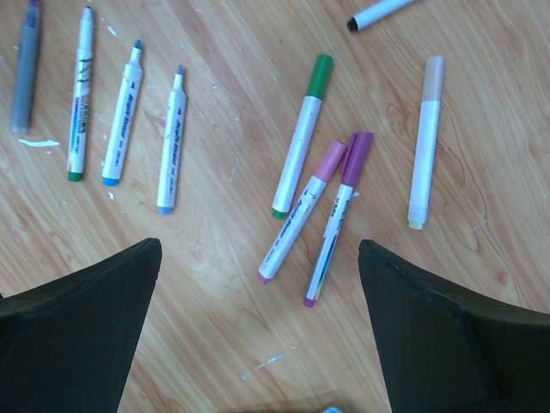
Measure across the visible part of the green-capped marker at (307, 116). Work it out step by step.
Physical size ≈ 12.1 cm
Edge pixels: (277, 218), (326, 55)
Size in the image = √((326 − 277)² + (218 − 55)²) = 170 px
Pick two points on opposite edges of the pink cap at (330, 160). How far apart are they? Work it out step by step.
Physical size ≈ 3.0 cm
Edge pixels: (320, 178), (341, 143)
Size in the image = √((341 − 320)² + (178 − 143)²) = 41 px
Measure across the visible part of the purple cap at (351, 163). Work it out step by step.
Physical size ≈ 4.0 cm
Edge pixels: (345, 184), (363, 132)
Size in the image = √((363 − 345)² + (184 − 132)²) = 55 px
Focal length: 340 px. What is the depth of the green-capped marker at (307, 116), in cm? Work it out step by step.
Distance = focal length × physical size ÷ size in the image = 340 × 12.1 ÷ 170 = 24.2 cm
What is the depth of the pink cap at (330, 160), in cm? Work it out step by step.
Distance = focal length × physical size ÷ size in the image = 340 × 3.0 ÷ 41 = 24.9 cm
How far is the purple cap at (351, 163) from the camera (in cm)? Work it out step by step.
Distance = focal length × physical size ÷ size in the image = 340 × 4.0 ÷ 55 = 24.7 cm
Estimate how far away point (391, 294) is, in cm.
11.0
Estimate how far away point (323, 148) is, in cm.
25.3
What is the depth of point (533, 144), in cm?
24.3
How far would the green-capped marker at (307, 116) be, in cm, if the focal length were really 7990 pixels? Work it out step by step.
Distance = focal length × physical size ÷ size in the image = 7990 × 12.1 ÷ 170 = 568.7 cm
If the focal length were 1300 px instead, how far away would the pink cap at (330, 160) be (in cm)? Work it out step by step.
Distance = focal length × physical size ÷ size in the image = 1300 × 3.0 ÷ 41 = 95.1 cm
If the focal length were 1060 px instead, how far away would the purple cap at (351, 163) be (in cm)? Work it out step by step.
Distance = focal length × physical size ÷ size in the image = 1060 × 4.0 ÷ 55 = 77.1 cm
